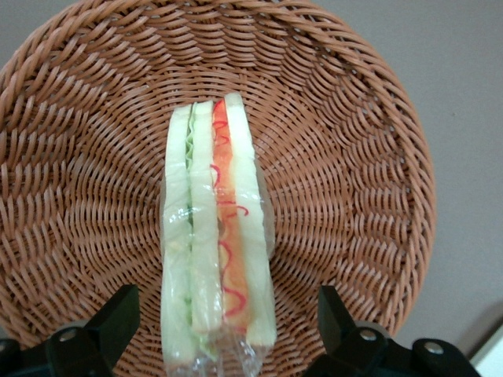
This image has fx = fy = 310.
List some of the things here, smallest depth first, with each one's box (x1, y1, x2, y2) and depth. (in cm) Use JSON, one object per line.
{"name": "wrapped sandwich", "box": [160, 93, 277, 376], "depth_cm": 12.5}
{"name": "brown wicker basket", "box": [0, 0, 435, 376], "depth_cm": 20.8}

